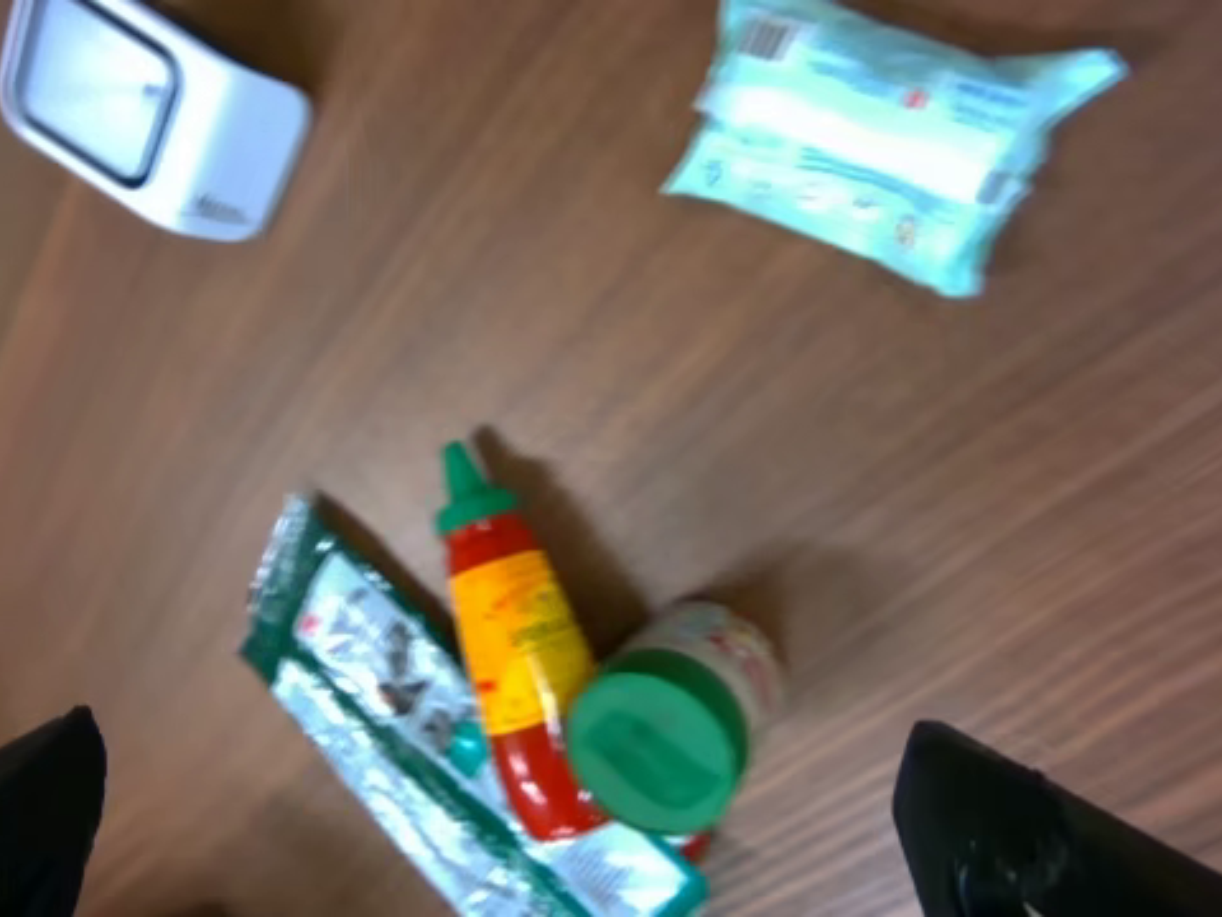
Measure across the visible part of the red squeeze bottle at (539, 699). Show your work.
Physical size ~ 17.0 cm
Edges: (472, 461), (577, 834)
Apparent size = sqrt((577 - 472)**2 + (834 - 461)**2) = 387 px
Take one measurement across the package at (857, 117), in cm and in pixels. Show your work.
Physical size ~ 11.2 cm
Edges: (712, 71), (1032, 174)
Apparent size = sqrt((1032 - 712)**2 + (174 - 71)**2) = 336 px
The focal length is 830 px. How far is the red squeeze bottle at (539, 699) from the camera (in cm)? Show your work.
Distance = focal length * physical size / apparent size = 830 * 17.0 / 387 = 36.5 cm
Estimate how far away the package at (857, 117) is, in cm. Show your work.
Distance = focal length * physical size / apparent size = 830 * 11.2 / 336 = 27.7 cm
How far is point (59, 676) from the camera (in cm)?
64.7
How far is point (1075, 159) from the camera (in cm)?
27.4
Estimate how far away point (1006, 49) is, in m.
0.279
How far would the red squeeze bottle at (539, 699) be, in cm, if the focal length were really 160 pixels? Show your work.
Distance = focal length * physical size / apparent size = 160 * 17.0 / 387 = 7.0 cm
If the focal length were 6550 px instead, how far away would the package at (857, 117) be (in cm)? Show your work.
Distance = focal length * physical size / apparent size = 6550 * 11.2 / 336 = 218.3 cm
